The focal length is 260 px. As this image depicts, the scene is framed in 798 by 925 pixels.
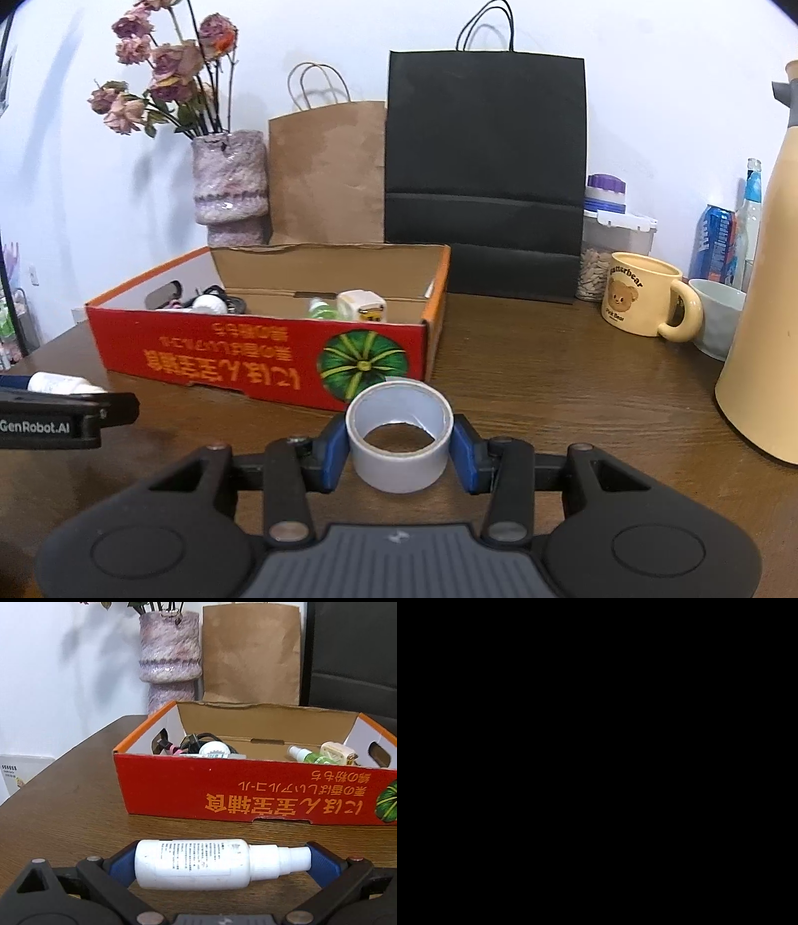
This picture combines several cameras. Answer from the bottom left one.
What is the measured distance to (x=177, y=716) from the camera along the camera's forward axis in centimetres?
42.8

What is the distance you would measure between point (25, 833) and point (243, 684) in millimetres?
458

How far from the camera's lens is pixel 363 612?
342 mm

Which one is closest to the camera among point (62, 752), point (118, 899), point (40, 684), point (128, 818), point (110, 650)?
point (118, 899)

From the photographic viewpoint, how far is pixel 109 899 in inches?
2.60

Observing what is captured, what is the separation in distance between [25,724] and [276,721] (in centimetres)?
86.4

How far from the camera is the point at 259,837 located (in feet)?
0.725

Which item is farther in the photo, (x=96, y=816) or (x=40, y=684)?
(x=40, y=684)

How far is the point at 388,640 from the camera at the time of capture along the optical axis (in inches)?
13.61

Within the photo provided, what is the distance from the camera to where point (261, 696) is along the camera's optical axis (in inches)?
19.57

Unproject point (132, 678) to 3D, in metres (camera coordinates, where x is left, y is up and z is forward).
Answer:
(0.174, 0.221, 0.629)

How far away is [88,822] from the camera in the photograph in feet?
0.823

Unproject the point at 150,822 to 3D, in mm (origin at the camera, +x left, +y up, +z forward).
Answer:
(49, -58, 249)

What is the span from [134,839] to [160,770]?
69 mm

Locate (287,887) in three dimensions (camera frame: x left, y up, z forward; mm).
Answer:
(-66, -93, 168)

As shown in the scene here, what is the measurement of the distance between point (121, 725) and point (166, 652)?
198mm

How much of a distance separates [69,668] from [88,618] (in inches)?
6.31

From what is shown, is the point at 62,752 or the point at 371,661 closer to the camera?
the point at 371,661

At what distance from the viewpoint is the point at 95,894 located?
7.2cm

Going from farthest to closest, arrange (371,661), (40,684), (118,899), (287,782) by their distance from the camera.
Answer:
1. (40,684)
2. (371,661)
3. (287,782)
4. (118,899)

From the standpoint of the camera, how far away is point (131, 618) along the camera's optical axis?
0.560 meters

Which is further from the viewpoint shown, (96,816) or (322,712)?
(322,712)

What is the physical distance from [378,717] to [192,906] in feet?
1.573
